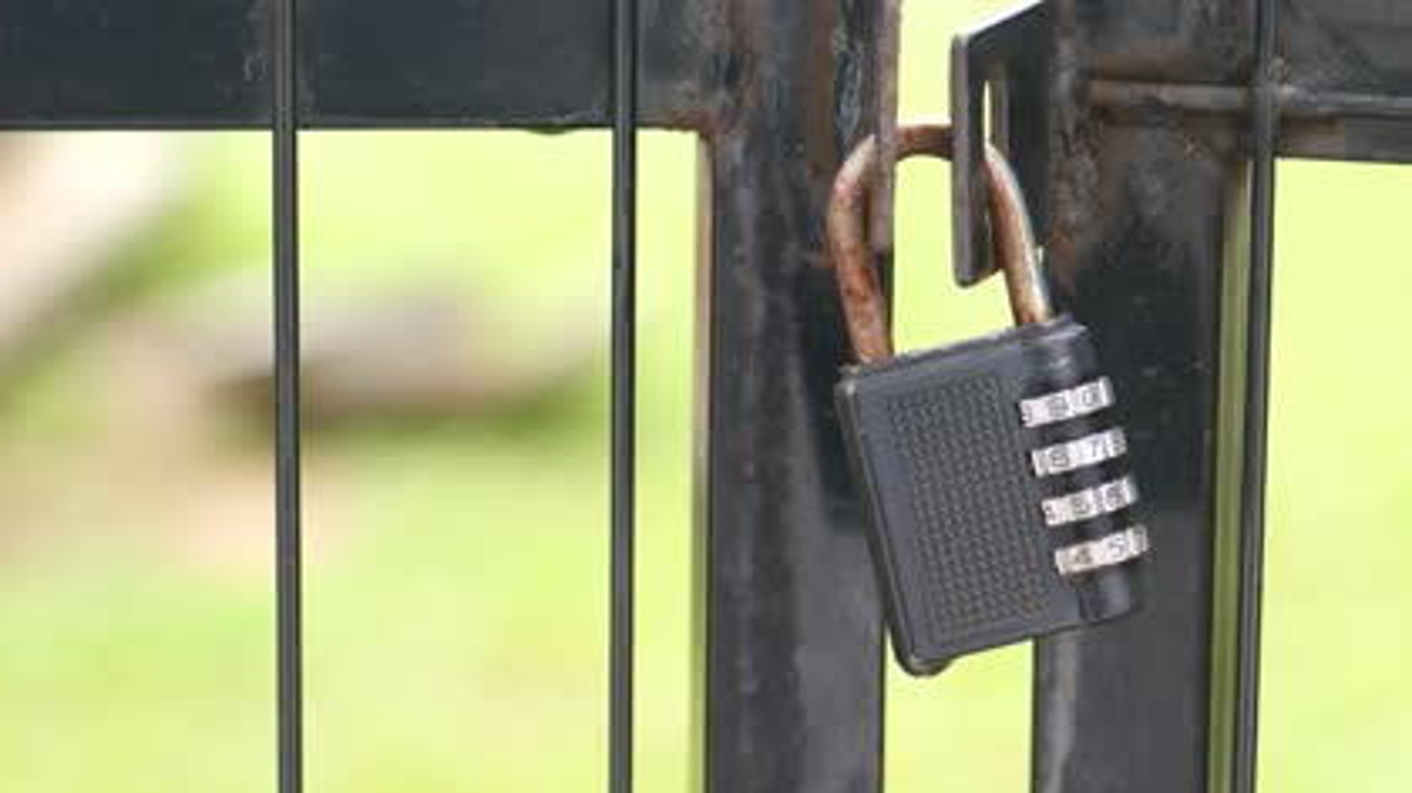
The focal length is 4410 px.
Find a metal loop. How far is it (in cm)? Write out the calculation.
Location: (865, 260)
Opposite edges: (828, 243), (1033, 226)
Apparent span = sqrt((1033 - 828)^2 + (243 - 226)^2) = 206 px
True span ≈ 3.1 cm
Depth = focal length * true span / apparent span = 4410 * 3.1 / 206 = 66.4 cm
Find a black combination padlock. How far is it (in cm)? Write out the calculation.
Location: (979, 448)
Opposite edges: (899, 132), (1033, 636)
Apparent span = sqrt((1033 - 899)^2 + (636 - 132)^2) = 522 px
True span ≈ 7.6 cm
Depth = focal length * true span / apparent span = 4410 * 7.6 / 522 = 64.2 cm
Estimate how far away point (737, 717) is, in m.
0.720
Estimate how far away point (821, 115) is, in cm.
71.0
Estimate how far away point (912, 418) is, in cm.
64.8
